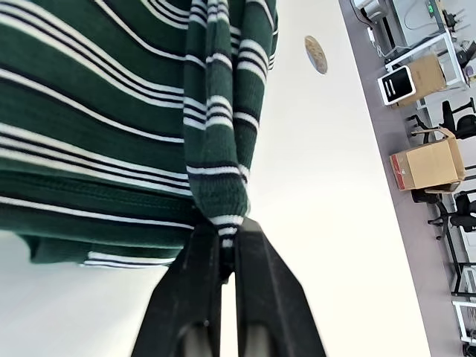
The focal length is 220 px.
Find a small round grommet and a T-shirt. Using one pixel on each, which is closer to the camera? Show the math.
Small round grommet: at (317, 53), depth: about 29.6 cm
T-shirt: at (111, 111), depth: about 11.6 cm
Compare the depths: 11.6 < 29.6
Answer: T-shirt
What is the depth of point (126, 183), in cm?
11.1
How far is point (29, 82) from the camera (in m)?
0.100
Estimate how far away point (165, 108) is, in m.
0.127
